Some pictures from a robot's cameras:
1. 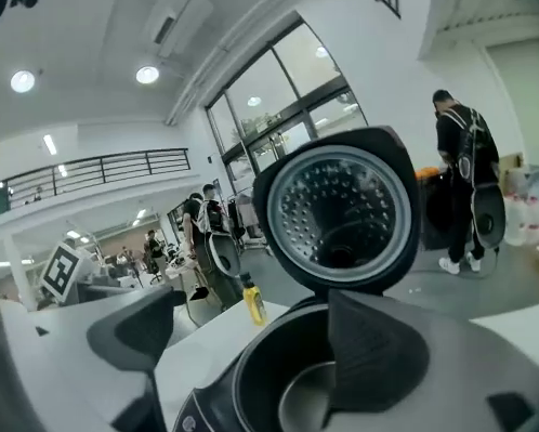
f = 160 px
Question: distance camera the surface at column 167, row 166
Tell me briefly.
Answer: The camera is 4.24 m from the surface at column 167, row 166.

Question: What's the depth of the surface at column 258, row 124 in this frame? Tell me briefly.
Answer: It's 3.53 m away.

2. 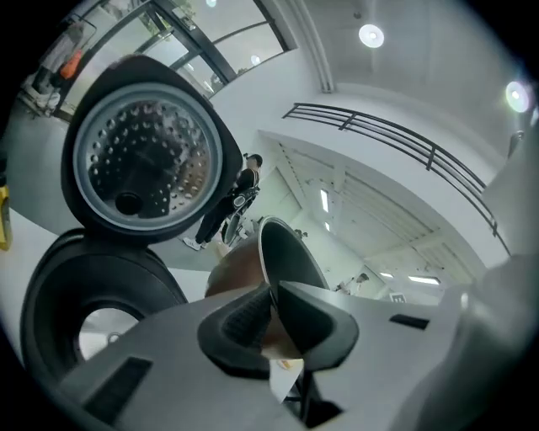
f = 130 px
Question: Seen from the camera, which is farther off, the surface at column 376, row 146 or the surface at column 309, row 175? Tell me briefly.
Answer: My answer is the surface at column 309, row 175.

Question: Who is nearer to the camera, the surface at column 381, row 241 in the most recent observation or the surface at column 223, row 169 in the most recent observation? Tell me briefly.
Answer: That would be the surface at column 223, row 169 in the most recent observation.

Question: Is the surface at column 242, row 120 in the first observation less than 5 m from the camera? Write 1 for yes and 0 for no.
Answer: 1

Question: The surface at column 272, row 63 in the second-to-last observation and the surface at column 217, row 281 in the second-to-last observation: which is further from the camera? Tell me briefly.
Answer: My answer is the surface at column 272, row 63 in the second-to-last observation.

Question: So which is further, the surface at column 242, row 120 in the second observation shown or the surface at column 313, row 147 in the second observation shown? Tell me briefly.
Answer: It would be the surface at column 242, row 120 in the second observation shown.

